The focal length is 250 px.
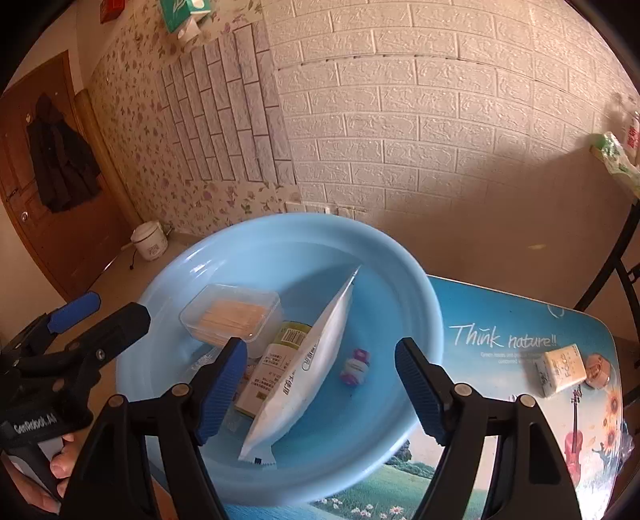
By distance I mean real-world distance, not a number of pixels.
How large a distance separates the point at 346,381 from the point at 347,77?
65.5 centimetres

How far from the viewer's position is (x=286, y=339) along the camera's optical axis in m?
0.198

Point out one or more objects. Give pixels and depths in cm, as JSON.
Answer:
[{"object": "canister", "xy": [266, 368], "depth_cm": 17.9}, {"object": "white pouch", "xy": [304, 360], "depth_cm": 15.7}]

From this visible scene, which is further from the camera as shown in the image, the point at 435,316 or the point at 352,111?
the point at 352,111

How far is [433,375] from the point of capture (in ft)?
0.253

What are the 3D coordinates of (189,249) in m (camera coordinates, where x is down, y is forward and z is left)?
(-0.027, 0.235, 0.142)

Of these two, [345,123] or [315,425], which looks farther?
[345,123]

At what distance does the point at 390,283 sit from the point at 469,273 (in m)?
0.694

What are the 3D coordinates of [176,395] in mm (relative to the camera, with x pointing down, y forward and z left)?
(41, 66, 50)

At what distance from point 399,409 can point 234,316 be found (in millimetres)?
178

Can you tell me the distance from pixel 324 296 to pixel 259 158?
27.67 inches

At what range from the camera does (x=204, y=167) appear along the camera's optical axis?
3.012 feet

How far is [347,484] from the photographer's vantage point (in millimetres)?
80

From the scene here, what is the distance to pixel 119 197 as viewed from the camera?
1.387 meters

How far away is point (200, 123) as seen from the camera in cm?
74.3

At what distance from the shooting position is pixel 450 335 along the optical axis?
0.228m

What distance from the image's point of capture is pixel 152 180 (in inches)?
45.71

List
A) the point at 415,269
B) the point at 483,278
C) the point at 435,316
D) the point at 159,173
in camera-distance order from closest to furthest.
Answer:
1. the point at 435,316
2. the point at 415,269
3. the point at 483,278
4. the point at 159,173
